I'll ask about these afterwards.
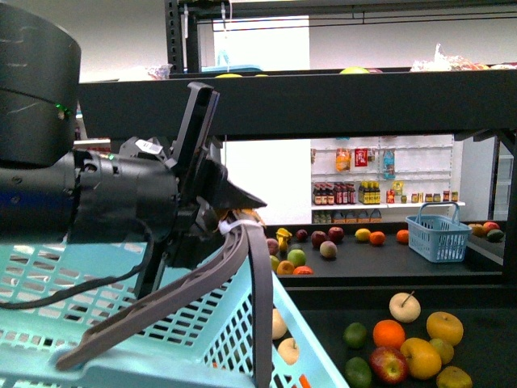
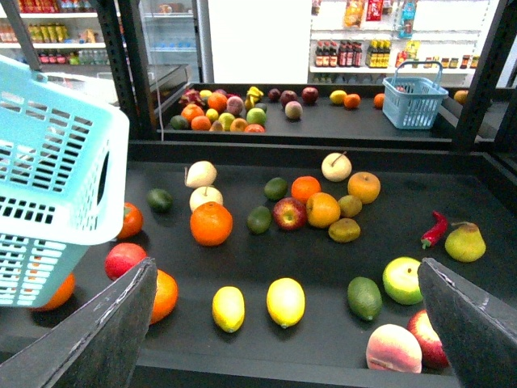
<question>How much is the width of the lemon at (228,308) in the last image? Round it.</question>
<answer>about 0.06 metres</answer>
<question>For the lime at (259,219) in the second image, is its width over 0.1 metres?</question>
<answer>no</answer>
